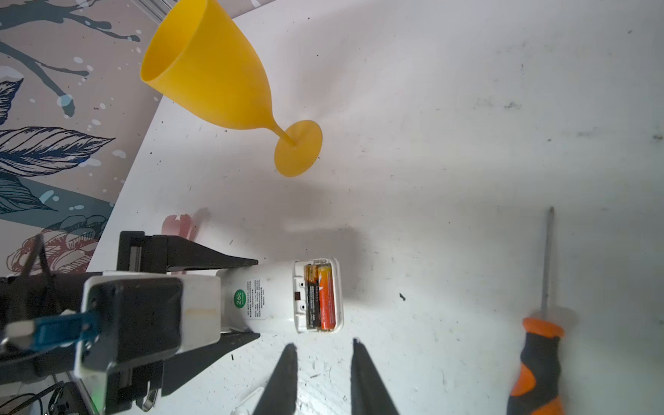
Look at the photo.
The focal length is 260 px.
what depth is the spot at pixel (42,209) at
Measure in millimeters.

about 521 mm

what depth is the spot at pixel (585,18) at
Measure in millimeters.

about 211 mm

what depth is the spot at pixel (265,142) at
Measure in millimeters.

about 364 mm

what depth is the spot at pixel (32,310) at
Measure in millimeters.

about 139 mm

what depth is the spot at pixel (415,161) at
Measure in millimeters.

about 244 mm

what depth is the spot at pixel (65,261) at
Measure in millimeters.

about 559 mm

